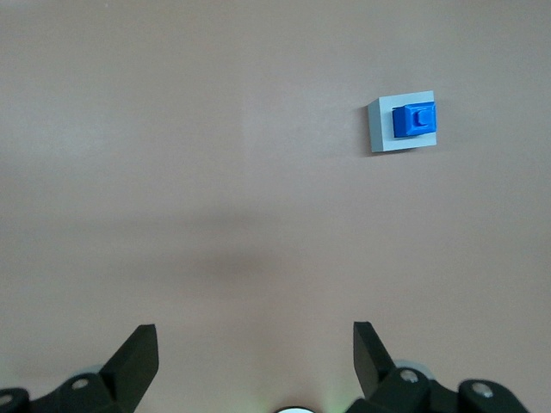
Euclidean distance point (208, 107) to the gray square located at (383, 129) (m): 0.327
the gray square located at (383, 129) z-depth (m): 0.564
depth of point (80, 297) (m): 0.688
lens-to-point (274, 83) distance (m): 0.630
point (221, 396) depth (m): 0.709
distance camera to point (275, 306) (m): 0.683
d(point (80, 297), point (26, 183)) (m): 0.256
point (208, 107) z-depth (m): 0.637
